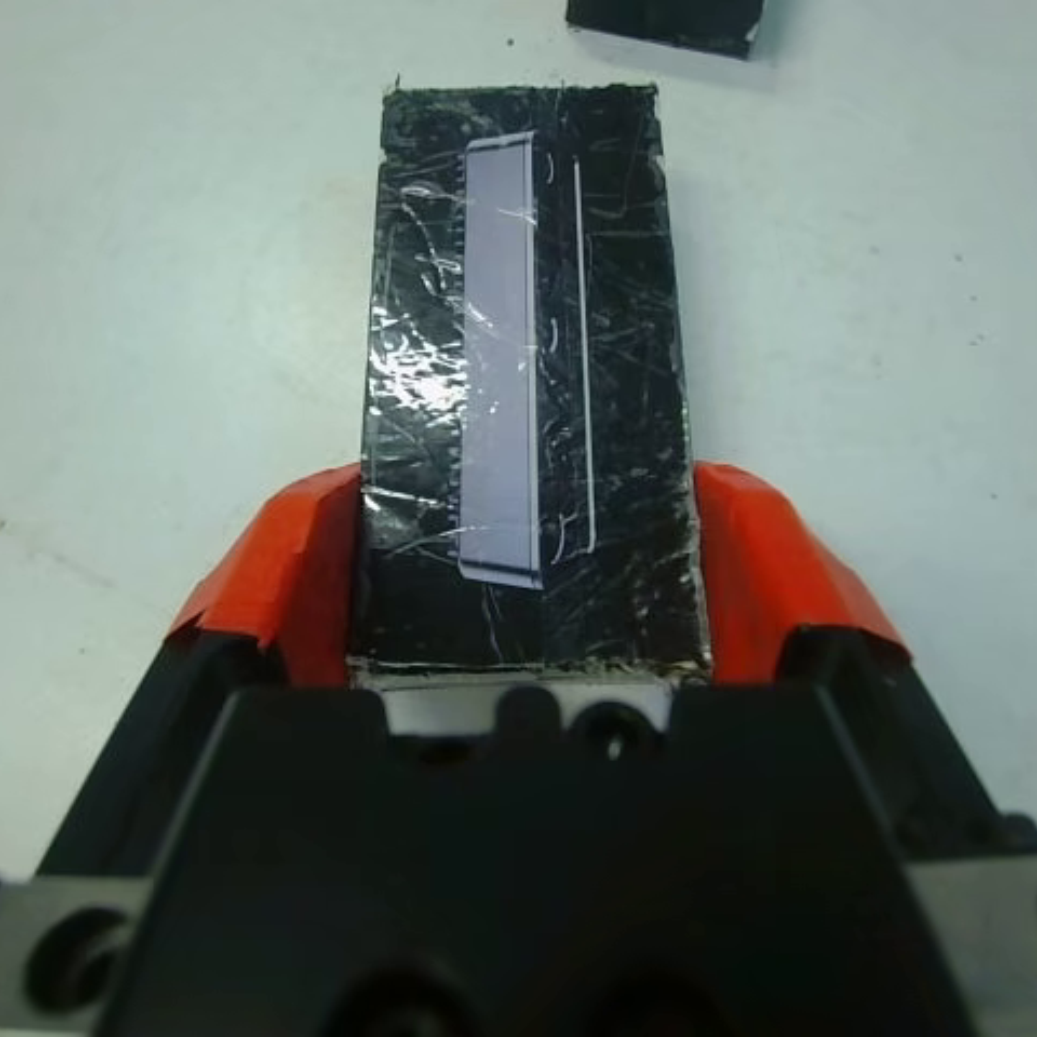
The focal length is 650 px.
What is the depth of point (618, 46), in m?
0.165
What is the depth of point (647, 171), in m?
0.126
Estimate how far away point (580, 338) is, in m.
0.117
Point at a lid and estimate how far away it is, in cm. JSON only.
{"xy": [528, 327], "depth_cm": 11.8}
